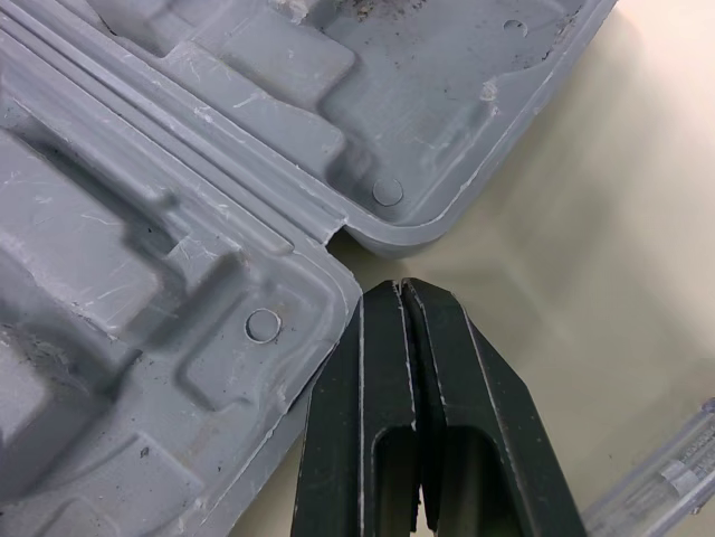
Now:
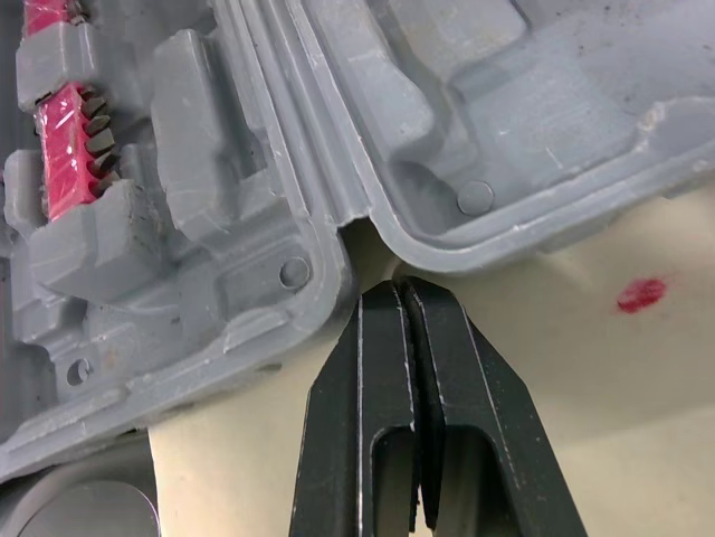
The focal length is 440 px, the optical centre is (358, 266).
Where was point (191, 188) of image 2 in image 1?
moved
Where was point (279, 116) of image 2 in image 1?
moved
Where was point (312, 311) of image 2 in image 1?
moved
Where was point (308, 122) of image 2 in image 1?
moved
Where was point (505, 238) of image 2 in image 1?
moved
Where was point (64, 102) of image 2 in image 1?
out of view
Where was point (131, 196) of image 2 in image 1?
moved
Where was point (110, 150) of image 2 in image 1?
out of view
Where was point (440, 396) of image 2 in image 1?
on the gripper
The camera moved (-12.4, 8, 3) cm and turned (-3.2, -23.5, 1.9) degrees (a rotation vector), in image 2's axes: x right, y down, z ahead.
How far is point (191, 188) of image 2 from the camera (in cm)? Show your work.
In image 1: it moved, so can't triangulate
Depth by eye ≈ 11.6 cm
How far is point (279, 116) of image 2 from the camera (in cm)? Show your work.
In image 1: it moved, so can't triangulate
Depth by eye ≈ 10.8 cm
